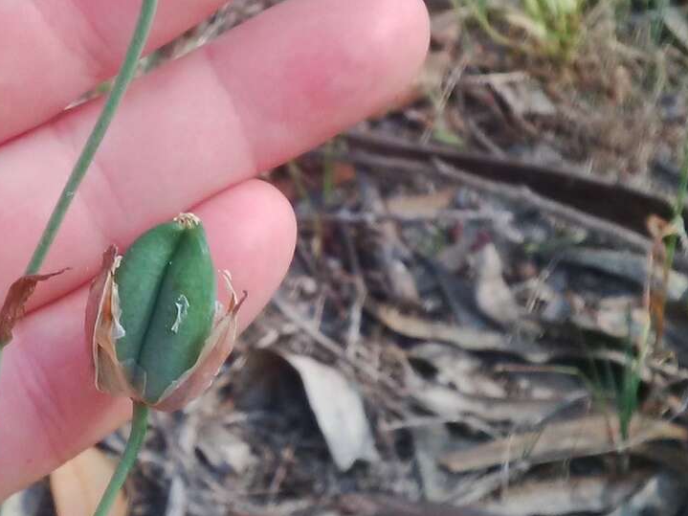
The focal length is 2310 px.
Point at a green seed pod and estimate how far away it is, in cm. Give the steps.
Location: (161, 317)
Endpoints: (147, 405), (177, 216)
Span in the image = √((177 − 147)² + (405 − 216)²) = 191 px
Physical span ≈ 2.2 cm
Distance = focal length × physical span ÷ span in the image = 2310 × 2.2 ÷ 191 = 26.6 cm
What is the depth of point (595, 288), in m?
0.381
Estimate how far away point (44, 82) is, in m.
0.328
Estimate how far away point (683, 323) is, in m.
0.369
